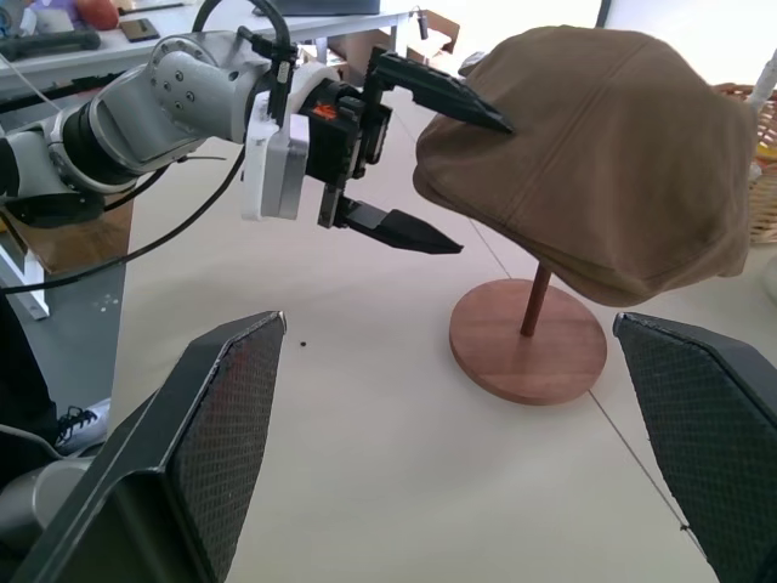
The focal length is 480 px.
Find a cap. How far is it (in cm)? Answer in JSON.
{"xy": [607, 157], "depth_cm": 26.2}
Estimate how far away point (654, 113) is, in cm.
25.9
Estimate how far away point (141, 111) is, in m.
0.316
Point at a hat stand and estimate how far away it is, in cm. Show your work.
Location: (529, 346)
Edges: (470, 290), (583, 393)
Size in pixels = sqrt((583 - 470)**2 + (393 - 290)**2) = 153 px
Real size ~ 13.9 cm
Distance = focal length * real size / size in pixels = 480 * 13.9 / 153 = 43.6 cm
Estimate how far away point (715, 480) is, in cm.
7.0
